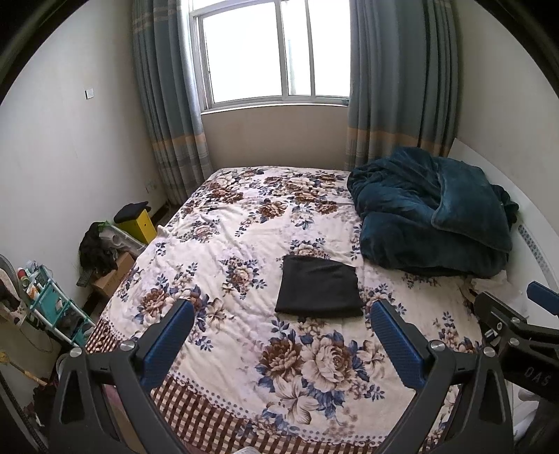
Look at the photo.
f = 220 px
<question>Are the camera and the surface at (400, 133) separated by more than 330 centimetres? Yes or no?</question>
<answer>no</answer>
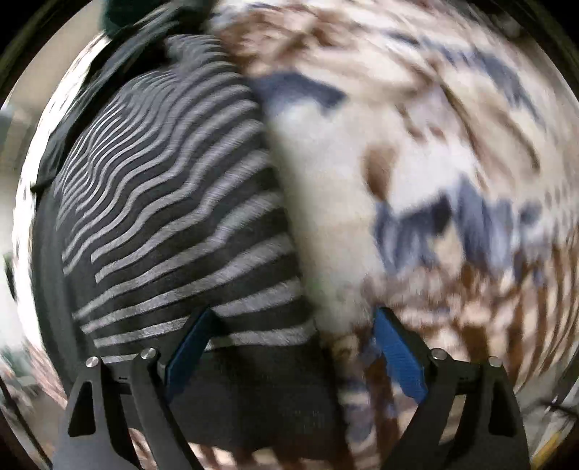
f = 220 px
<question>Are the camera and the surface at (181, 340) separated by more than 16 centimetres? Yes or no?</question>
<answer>no</answer>
